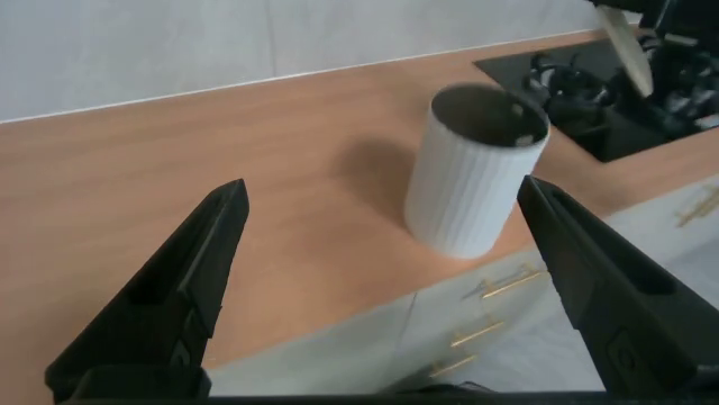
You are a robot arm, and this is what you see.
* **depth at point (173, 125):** 68 centimetres.
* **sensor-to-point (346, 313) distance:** 46 centimetres.
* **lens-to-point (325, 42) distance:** 82 centimetres.
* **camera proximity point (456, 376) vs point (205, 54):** Point (205, 54).
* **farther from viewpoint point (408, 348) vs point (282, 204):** Point (408, 348).
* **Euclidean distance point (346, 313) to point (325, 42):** 62 centimetres.
